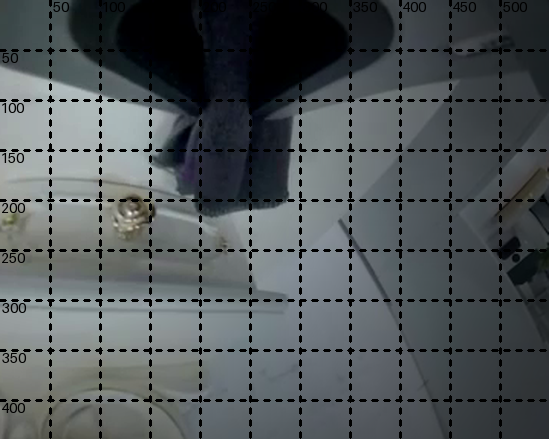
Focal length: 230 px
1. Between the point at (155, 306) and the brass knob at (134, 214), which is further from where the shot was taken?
The brass knob at (134, 214).
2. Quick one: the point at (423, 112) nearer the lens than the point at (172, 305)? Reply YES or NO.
NO.
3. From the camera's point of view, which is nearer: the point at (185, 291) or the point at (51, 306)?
The point at (51, 306).
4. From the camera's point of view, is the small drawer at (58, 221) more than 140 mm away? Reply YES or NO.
NO.
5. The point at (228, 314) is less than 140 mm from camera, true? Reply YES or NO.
YES.
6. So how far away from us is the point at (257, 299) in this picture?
119 mm.
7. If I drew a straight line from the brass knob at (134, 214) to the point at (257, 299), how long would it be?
77 mm.
